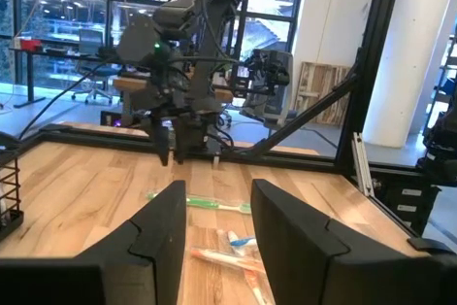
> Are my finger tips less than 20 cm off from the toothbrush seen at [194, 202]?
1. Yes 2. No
2
